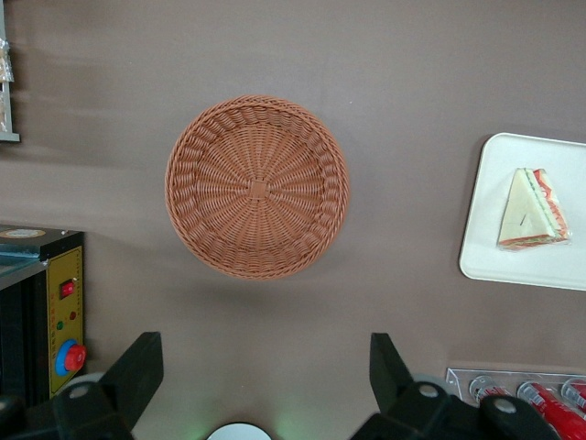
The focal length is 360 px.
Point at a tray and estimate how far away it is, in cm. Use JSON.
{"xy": [494, 257], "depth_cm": 65.7}
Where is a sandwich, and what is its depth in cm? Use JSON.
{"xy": [531, 211], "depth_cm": 58.5}
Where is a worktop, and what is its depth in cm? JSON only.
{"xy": [413, 54], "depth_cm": 59.1}
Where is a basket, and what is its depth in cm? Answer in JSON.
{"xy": [258, 186], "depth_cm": 60.5}
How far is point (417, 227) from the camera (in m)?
0.643
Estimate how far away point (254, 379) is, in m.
0.684
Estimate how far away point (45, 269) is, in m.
0.513
